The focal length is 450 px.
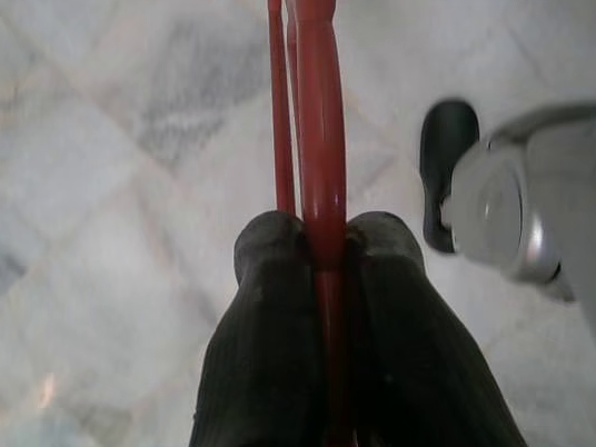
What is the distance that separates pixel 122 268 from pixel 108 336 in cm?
12.4

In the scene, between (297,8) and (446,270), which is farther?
(446,270)

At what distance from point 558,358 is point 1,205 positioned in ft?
2.848

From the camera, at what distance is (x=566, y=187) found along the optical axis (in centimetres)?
20.9

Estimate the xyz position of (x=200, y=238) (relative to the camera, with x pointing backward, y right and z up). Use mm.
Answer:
(-666, -145, -23)

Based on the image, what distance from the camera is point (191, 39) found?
60.2cm

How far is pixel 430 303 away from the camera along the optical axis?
67 mm

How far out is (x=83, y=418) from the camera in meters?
0.784

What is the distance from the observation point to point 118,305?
718mm

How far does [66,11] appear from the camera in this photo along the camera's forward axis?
62.4 centimetres

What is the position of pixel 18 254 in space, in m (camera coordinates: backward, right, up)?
(-0.731, -0.463, -0.051)

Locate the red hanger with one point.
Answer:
(310, 80)

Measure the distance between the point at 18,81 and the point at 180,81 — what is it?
0.263 meters

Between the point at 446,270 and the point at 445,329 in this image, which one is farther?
the point at 446,270

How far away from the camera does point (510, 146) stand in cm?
26.2

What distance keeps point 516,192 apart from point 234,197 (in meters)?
0.454

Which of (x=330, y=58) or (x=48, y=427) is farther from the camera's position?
(x=48, y=427)

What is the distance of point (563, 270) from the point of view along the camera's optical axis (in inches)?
8.66
